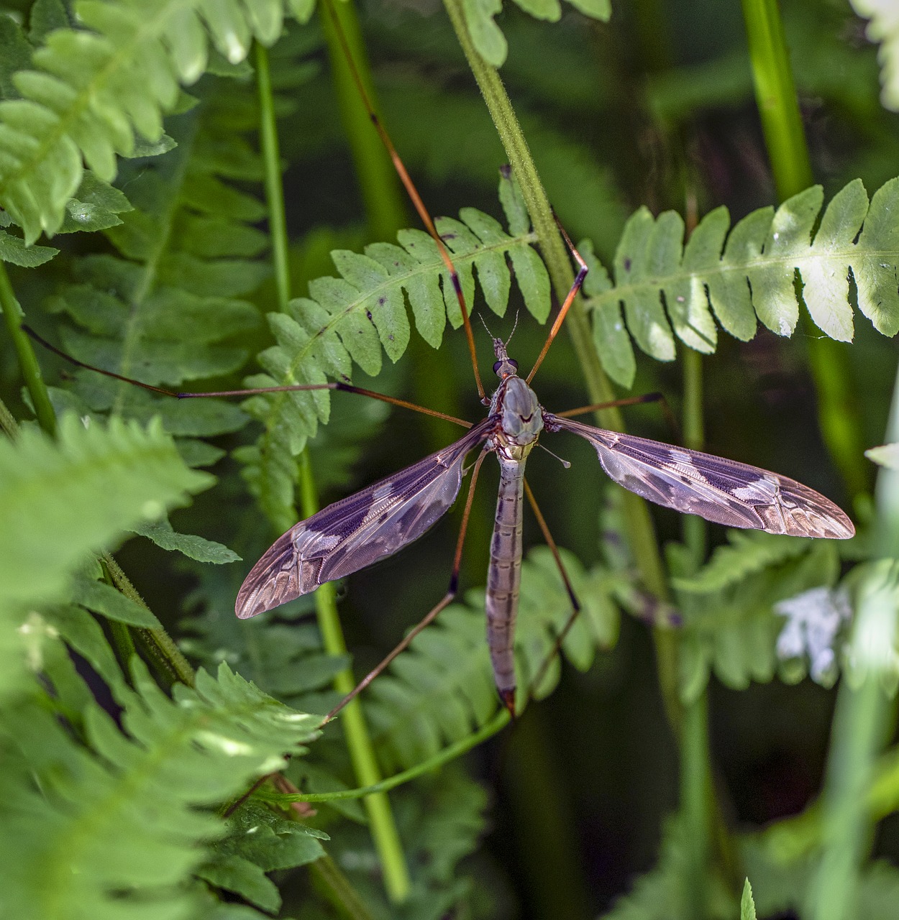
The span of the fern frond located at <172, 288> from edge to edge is 0.6 inches.
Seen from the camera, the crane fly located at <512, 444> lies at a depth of 4.4 inches.
